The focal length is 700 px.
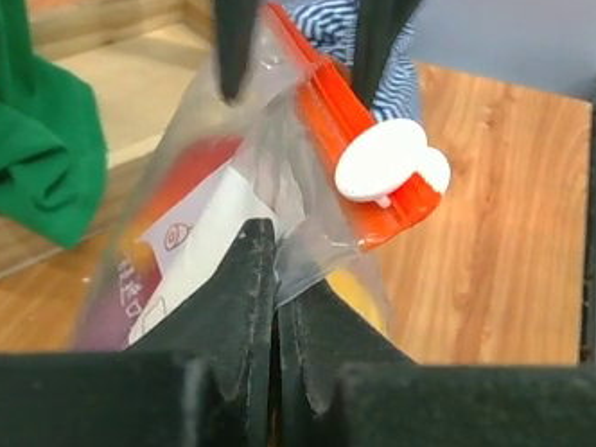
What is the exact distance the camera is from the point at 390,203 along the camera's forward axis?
0.338ft

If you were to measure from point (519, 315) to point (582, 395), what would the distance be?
17.81 inches

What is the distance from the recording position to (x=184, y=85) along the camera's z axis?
622mm

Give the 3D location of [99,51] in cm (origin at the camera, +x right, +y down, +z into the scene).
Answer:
(-18.9, -16.4, 65.2)

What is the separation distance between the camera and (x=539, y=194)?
0.557m

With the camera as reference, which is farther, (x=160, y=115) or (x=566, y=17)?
(x=566, y=17)

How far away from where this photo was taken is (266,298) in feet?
0.337

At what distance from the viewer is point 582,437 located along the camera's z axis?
0.111 ft

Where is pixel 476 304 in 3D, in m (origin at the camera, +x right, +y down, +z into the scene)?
(0.116, 0.052, 0.469)

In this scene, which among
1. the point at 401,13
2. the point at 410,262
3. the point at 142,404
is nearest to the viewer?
the point at 142,404

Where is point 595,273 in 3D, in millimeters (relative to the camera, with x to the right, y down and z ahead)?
(208, 34, 500)

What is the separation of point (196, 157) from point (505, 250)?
375 millimetres

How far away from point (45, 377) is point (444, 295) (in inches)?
17.79

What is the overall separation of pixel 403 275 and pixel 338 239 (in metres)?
0.381

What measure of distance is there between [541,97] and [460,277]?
0.875ft

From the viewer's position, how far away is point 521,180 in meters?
0.569

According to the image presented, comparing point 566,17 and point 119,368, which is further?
point 566,17

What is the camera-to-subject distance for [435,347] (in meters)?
0.441

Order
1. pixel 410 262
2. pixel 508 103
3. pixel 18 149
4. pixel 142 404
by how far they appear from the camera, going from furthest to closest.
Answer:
pixel 508 103
pixel 410 262
pixel 18 149
pixel 142 404

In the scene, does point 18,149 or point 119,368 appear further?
point 18,149

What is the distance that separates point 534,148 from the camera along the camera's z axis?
60.2cm

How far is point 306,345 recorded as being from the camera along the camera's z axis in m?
0.086
